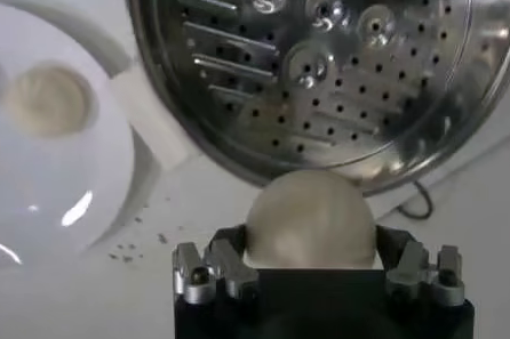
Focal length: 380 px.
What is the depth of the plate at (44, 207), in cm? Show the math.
Real span ≈ 30.4 cm
Edge pixels: (28, 14), (28, 264)
Apparent span = 264 - 14 = 250 px
Distance from the camera = focal length * real span / apparent span = 380 * 30.4 / 250 = 46.2 cm
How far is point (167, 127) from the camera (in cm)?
29.1
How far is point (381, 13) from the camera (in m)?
0.34
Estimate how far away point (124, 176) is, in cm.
46.4
